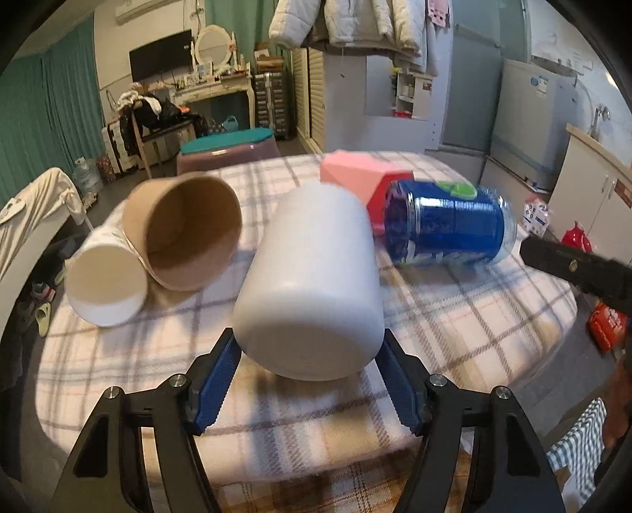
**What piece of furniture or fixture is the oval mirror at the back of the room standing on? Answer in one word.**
Table

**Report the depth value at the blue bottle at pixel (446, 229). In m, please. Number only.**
0.146

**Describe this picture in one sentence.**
A gripper reaches toward a white container lying on a cloth-covered round surface with cups, a blue bottle and a pink object, in a lived-in room with a vanity, a screen and curtains.

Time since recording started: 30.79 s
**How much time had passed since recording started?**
30.79 s

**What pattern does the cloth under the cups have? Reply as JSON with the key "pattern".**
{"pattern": "plaid"}

